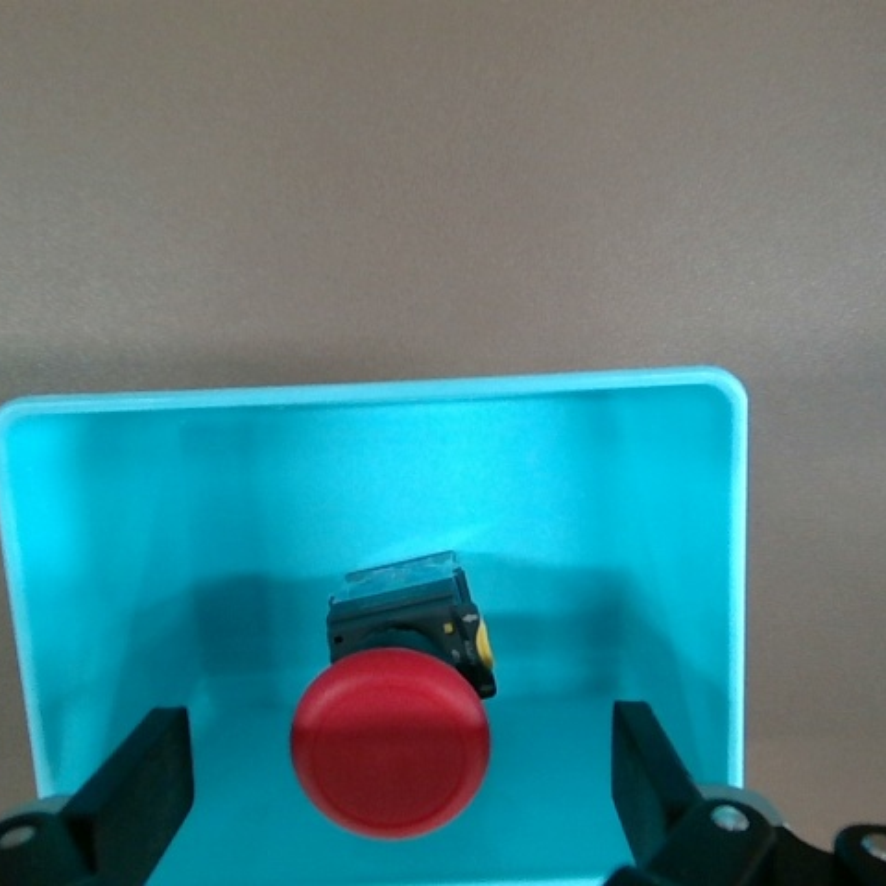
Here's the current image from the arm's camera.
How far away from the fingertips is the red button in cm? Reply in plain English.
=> The gap between the jaw tips and the red button is about 3.3 centimeters.
